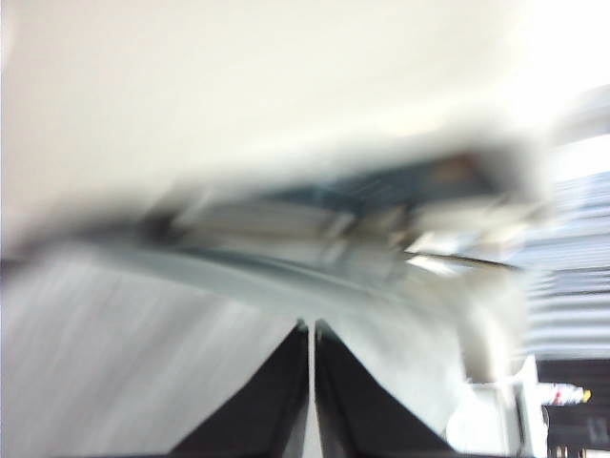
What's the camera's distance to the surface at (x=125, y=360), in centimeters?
Approximately 22.7 centimeters

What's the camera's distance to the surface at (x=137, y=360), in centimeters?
Approximately 23.3 centimeters

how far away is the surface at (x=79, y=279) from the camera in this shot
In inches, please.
Approximately 8.3 inches

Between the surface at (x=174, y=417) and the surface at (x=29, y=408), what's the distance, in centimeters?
Approximately 8.3 centimeters

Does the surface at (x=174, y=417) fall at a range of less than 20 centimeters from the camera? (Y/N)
N

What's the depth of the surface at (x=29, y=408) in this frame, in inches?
Approximately 7.3 inches

